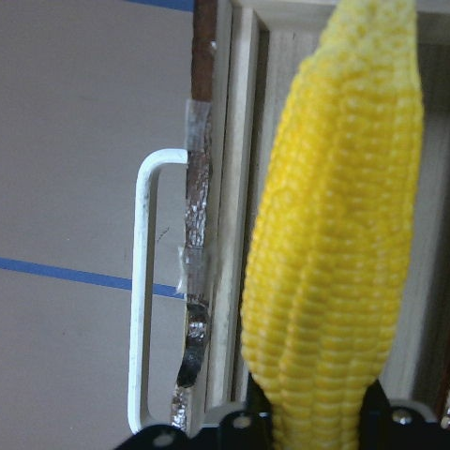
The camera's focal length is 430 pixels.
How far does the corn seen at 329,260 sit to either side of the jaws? Right: 0.1 inches
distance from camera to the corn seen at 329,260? About 4.7 inches
